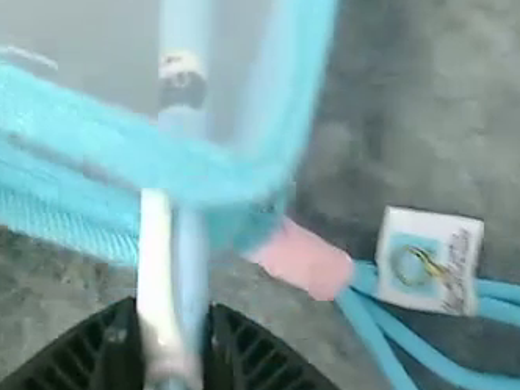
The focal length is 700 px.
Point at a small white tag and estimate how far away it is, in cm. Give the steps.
Position in the image: (429, 251)
Opposite edges: (376, 255), (474, 267)
Size in pixels = sqrt((474 - 376)^2 + (267 - 255)^2) = 99 px
Real size: about 3.0 cm
Distance = focal length * real size / size in pixels = 700 * 3.0 / 99 = 21.2 cm
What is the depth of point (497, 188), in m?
0.217
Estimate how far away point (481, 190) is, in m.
0.217
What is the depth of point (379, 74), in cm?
21.8
